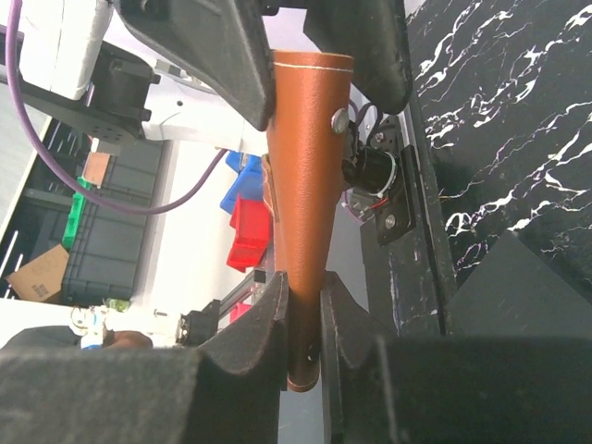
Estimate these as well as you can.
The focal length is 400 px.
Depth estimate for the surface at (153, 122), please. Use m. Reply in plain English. Measured from the camera, the surface at (153, 122) is 0.451 meters away.
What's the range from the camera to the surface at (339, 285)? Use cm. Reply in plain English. The surface at (339, 285) is at a depth of 12.0 centimeters.
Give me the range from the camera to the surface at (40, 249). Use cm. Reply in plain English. Measured from the camera, the surface at (40, 249) is 255.1 centimeters away.
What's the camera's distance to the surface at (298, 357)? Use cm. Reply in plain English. The distance from the camera to the surface at (298, 357) is 12.3 centimeters.
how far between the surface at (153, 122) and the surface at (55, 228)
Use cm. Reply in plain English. The real-world distance between the surface at (153, 122) and the surface at (55, 228) is approximately 257.8 centimeters.
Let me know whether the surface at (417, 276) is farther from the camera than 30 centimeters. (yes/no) Yes.
